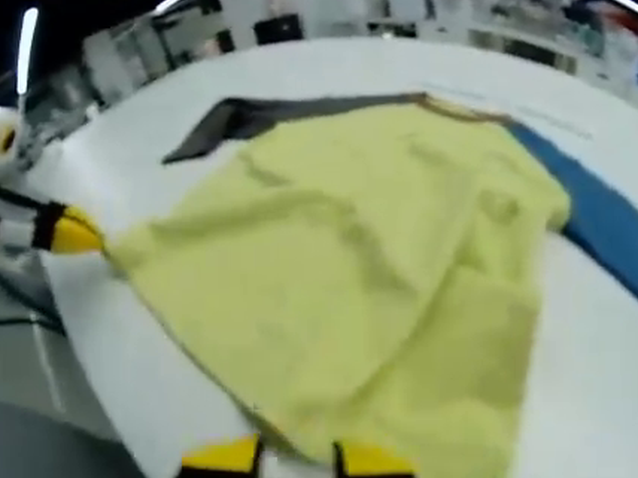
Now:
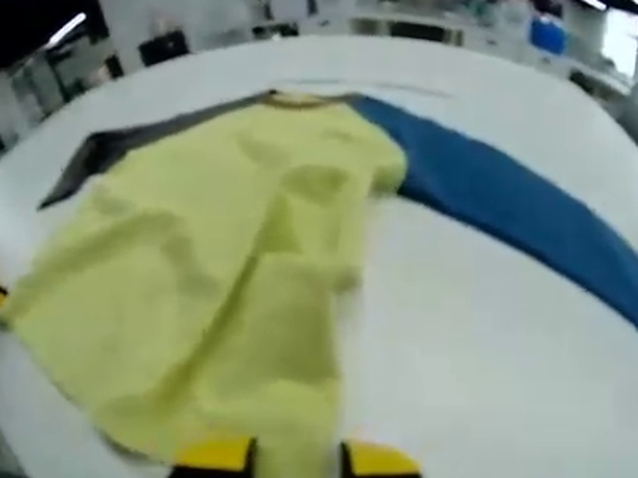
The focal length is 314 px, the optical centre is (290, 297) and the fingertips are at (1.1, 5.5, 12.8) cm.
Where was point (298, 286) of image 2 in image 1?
[513, 314]
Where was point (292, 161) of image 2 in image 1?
[469, 176]
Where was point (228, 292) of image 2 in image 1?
[428, 302]
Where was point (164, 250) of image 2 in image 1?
[343, 239]
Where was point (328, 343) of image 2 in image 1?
[519, 373]
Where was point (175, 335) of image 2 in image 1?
[364, 334]
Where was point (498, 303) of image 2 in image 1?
[631, 357]
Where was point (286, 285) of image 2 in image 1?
[502, 310]
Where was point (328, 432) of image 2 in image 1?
[507, 458]
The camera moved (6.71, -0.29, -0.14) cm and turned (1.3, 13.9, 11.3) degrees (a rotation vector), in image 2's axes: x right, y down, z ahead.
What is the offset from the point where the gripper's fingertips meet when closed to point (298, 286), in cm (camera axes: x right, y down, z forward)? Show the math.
In image 1: (513, 314)
Lens distortion: too large to triangulate
Depth by eye ≈ 16.5 cm
Right of the camera = (x - centre x) * depth / focal length = (298 - 290) * 16.5 / 314 = 0.4 cm
Down from the camera = (y - centre y) * depth / focal length = (286 - 297) * 16.5 / 314 = -0.6 cm
From the fingertips = (right, down, depth) - fingertips = (0.4, -0.6, 16.5) - (1.1, 5.5, 12.8) = (-0.7, -6.1, 3.7) cm
Between the fingers? no
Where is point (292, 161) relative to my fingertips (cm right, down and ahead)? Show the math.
In image 1: (469, 176)
Lens distortion: too large to triangulate
Depth by eye ≈ 24.9 cm
Right of the camera ≈ 0.2 cm
Down from the camera ≈ -11.6 cm
From the fingertips = (right, down, depth) - fingertips = (0.2, -11.6, 24.9) - (1.1, 5.5, 12.8) = (-0.9, -17.1, 12.1) cm
Between the fingers? no
